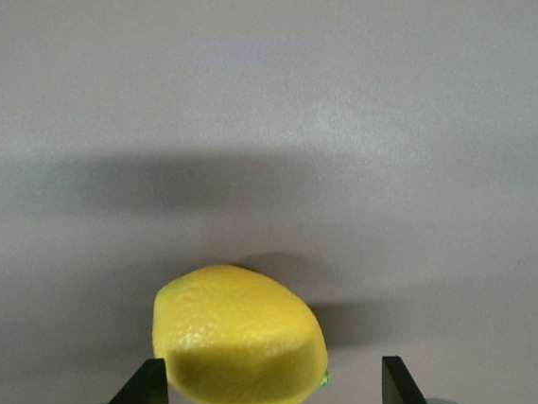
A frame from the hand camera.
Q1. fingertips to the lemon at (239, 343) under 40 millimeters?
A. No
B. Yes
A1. B

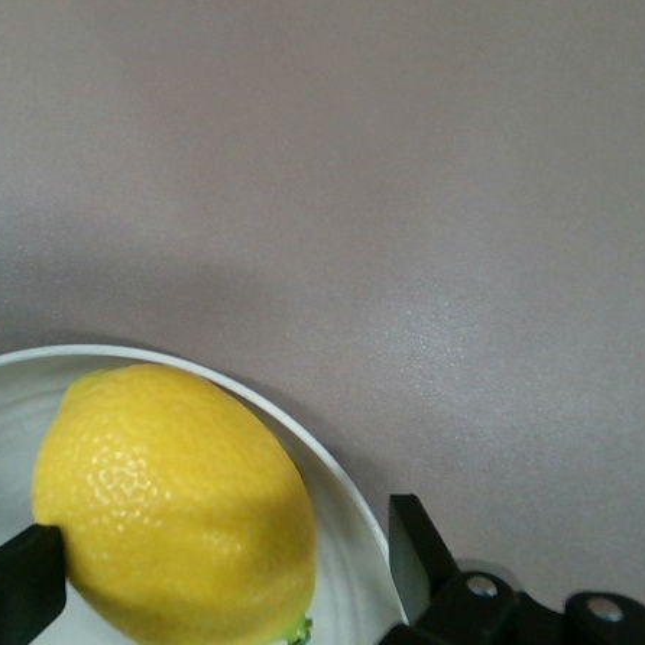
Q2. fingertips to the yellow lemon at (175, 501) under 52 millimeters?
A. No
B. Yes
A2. B

